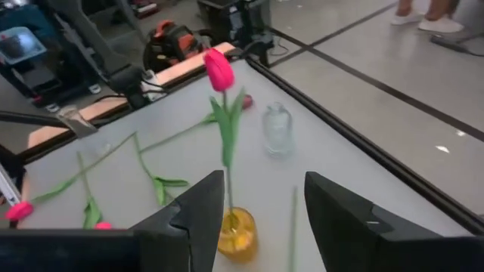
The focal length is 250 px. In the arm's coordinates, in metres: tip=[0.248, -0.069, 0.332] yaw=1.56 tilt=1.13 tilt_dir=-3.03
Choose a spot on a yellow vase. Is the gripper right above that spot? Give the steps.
Yellow vase: at (237, 239)
Spot straight below the gripper: below the image
Gap right in the image ≈ -0.082 m
Gap up in the image ≈ 0.072 m
Image right, in the arm's axes = (cos(yaw), sin(yaw)) = (cos(1.56), sin(1.56)) = (0.011, 1.000)
Image up, in the arm's axes = (-sin(yaw), cos(yaw)) = (-1.000, 0.011)
Move = gap right * image right + gap up * image up = -0.082 * (0.011, 1.000) + 0.072 * (-1.000, 0.011) = (-0.073, -0.081) m
Goal = tip + move = (0.248, -0.069) + (-0.073, -0.081) = (0.175, -0.150) m
Distance to move = sqrt((-0.073)^2 + (-0.081)^2) = 0.109 m
Lined up (within 0.02 m)? 0.109 >= 0.02, so no
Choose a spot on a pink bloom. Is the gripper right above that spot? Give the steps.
Pink bloom: at (219, 68)
Spot straight below the gripper: below the image
Gap right in the image ≈ -0.045 m
Gap up in the image ≈ 0.165 m
Image right, in the arm's axes = (cos(yaw), sin(yaw)) = (cos(1.56), sin(1.56)) = (0.011, 1.000)
Image up, in the arm's axes = (-sin(yaw), cos(yaw)) = (-1.000, 0.011)
Move = gap right * image right + gap up * image up = -0.045 * (0.011, 1.000) + 0.165 * (-1.000, 0.011) = (-0.165, -0.043) m
Goal = tip + move = (0.248, -0.069) + (-0.165, -0.043) = (0.083, -0.112) m
Distance to move = sqrt((-0.165)^2 + (-0.043)^2) = 0.171 m
Lined up (within 0.02 m)? 0.171 >= 0.02, so no
